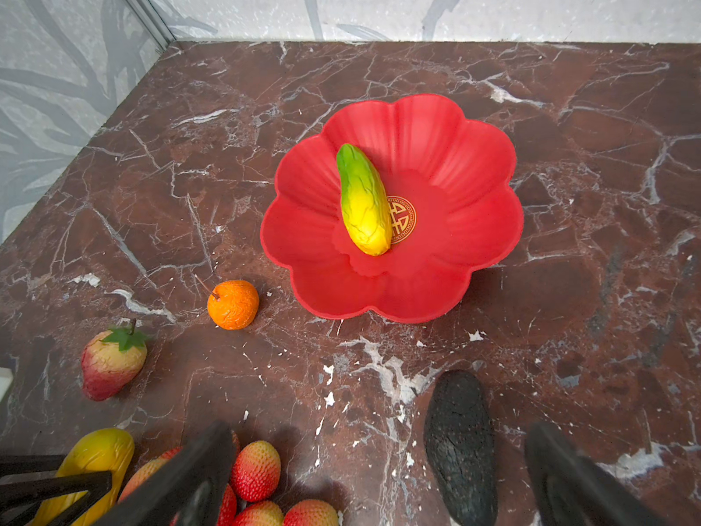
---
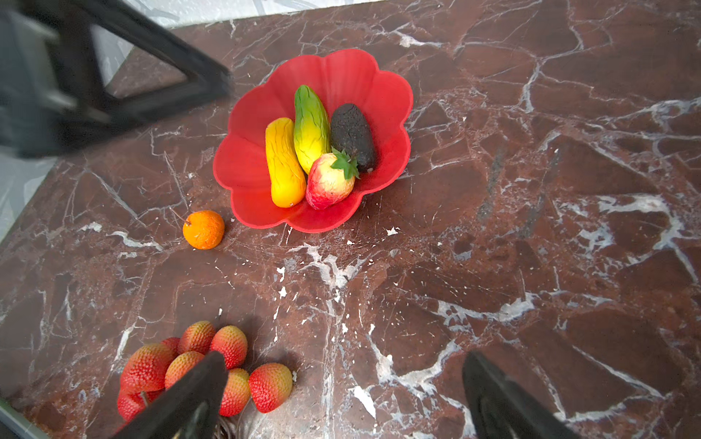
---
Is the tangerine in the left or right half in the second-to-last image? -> Left
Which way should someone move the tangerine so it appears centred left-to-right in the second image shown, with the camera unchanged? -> Right
